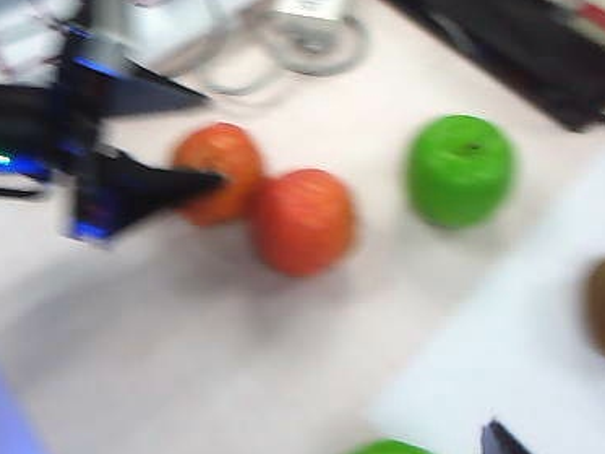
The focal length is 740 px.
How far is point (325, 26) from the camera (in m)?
0.65
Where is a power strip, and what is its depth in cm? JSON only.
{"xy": [310, 5], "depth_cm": 65.1}
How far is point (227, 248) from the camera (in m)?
0.55
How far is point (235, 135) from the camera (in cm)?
52.4
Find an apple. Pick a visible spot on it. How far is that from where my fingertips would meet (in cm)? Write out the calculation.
Where the fingertips would meet: pixel (191, 432), depth ≈ 9.6 cm
Apple: pixel (463, 156), depth ≈ 50.6 cm
Forward = object depth - fingertip depth = 50.6 - 9.6 = 41.0 cm
Right of the fingertips ≈ 14.7 cm
Down from the fingertips ≈ -2.9 cm
Total distance = sqrt(forward^2 + right^2 + down^2) = sqrt(41.0^2 + 14.7^2 + (-2.9)^2) = 43.7 cm
